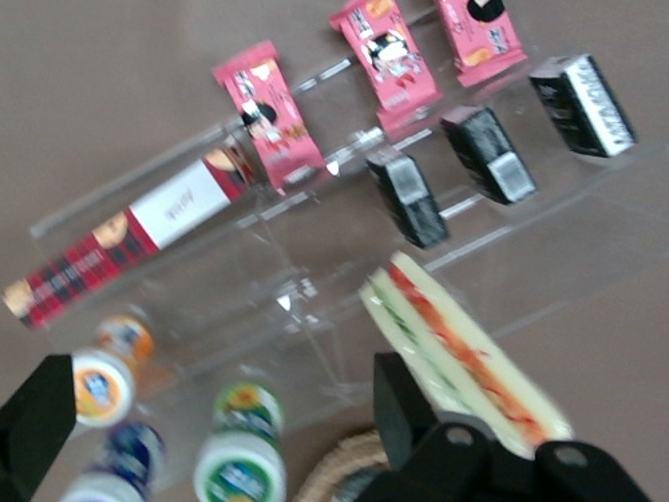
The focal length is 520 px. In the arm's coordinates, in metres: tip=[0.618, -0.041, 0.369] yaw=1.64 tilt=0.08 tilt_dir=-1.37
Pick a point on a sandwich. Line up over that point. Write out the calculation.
Sandwich: pixel (470, 348)
Spot straight below the gripper: (282, 189)
Offset right in the picture ≈ 0.125 m
Offset up in the picture ≈ -0.077 m
Picture right, in the arm's axes = (cos(yaw), sin(yaw)) = (cos(1.64), sin(1.64)) = (-0.069, 0.998)
Picture up, in the arm's axes = (-sin(yaw), cos(yaw)) = (-0.998, -0.069)
Move = offset right × picture right + offset up × picture up = 0.125 × (-0.069, 0.998) + (-0.077) × (-0.998, -0.069) = (0.068, 0.130) m
Goal = tip + move = (0.618, -0.041) + (0.068, 0.130) = (0.686, 0.089) m
Length of the move = √(0.068² + 0.130²) = 0.147 m
Lined up before the move (within 0.02 m)? 0.147 ≥ 0.02, so no
